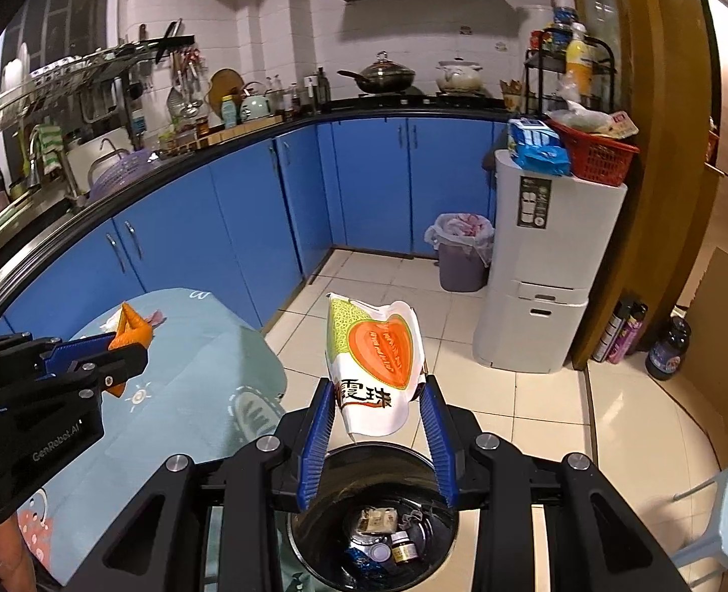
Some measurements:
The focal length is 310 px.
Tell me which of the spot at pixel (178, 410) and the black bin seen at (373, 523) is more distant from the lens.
I think the black bin seen at (373, 523).
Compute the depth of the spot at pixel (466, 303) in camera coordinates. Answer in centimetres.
130.7 centimetres, roughly.
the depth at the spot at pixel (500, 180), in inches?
26.9 inches from the camera.
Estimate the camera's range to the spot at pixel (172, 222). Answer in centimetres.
Approximately 74.3 centimetres.
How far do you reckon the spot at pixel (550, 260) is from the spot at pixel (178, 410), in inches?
~33.8 inches
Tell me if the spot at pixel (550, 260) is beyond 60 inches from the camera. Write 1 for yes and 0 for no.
0
